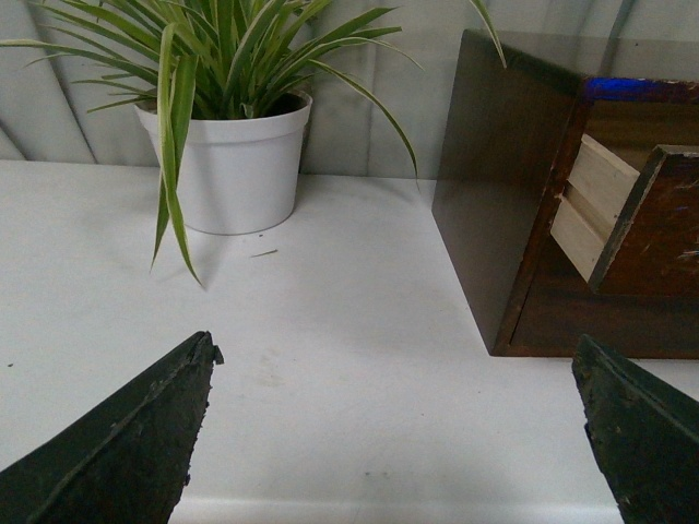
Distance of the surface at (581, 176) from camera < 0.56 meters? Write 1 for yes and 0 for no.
1
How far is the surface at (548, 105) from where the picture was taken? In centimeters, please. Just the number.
26.1
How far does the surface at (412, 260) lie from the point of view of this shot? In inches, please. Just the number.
18.1
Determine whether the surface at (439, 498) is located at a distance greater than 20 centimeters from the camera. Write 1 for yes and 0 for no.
1
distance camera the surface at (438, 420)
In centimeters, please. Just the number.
29.3
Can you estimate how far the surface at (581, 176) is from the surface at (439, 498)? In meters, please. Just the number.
0.201
